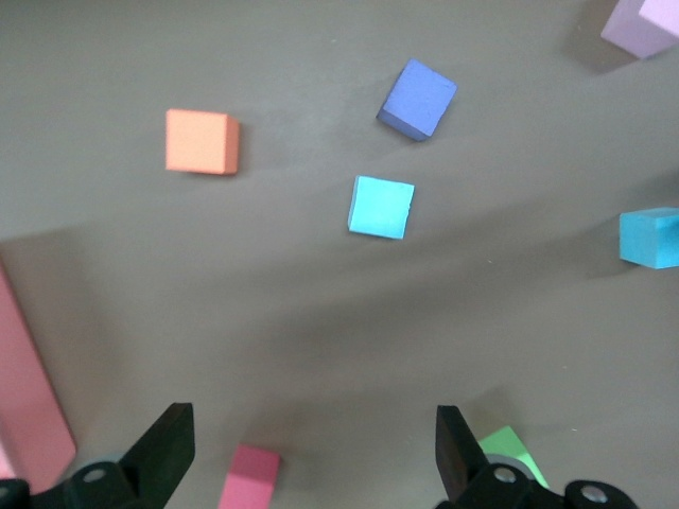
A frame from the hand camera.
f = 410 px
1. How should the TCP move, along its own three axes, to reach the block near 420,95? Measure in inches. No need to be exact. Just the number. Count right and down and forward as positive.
4, -8, 11
